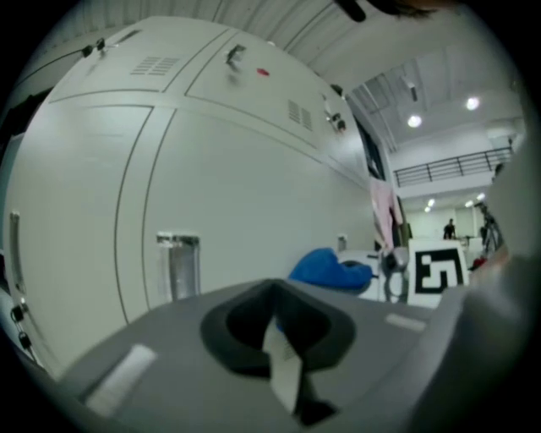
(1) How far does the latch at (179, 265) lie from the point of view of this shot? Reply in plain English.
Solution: Seen from the camera, the latch at (179, 265) lies at a depth of 105 mm.
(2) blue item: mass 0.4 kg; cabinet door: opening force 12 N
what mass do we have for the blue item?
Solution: The blue item's mass is given as 0.4 kg.
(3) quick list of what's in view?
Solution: A large pale cabinet with metal handles, a blue item, a black and white marker, something pink hanging, a railing and ceiling lights.
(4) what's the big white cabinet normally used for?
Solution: storing things
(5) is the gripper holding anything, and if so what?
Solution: can't tell from this view
